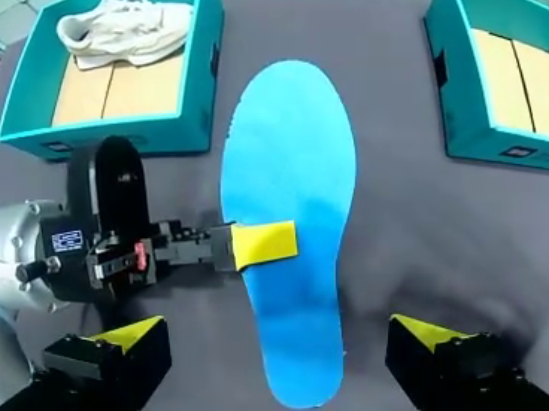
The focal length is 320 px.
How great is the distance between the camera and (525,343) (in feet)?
1.342

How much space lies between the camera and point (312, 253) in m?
0.197

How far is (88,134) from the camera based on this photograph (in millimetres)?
397

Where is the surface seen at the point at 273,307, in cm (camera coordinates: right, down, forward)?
(-0.1, 6.7, 20.1)

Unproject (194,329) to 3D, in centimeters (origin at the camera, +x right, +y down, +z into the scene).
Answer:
(-12.7, 19.7, 46.2)

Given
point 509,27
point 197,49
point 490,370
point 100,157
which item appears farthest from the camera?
point 509,27

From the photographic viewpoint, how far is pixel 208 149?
0.493 meters

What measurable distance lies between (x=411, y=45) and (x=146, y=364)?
0.610 metres

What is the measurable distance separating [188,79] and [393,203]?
34.5cm

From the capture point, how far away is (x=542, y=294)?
1.371ft

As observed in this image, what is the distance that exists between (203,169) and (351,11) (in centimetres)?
40.6

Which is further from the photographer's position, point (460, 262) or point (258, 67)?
point (258, 67)

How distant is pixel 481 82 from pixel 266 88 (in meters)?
0.321

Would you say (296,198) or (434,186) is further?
(434,186)

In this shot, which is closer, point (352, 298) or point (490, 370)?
point (490, 370)

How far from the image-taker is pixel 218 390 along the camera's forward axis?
1.463 feet

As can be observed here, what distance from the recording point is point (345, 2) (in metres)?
0.512

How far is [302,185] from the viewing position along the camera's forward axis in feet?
0.649

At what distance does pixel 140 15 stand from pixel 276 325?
52.2cm

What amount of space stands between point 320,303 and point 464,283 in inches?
14.65

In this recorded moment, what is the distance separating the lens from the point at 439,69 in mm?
466

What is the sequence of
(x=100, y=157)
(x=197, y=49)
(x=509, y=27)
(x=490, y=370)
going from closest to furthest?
(x=490, y=370) → (x=100, y=157) → (x=197, y=49) → (x=509, y=27)

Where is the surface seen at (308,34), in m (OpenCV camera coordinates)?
(0.059, -0.307, 0.508)
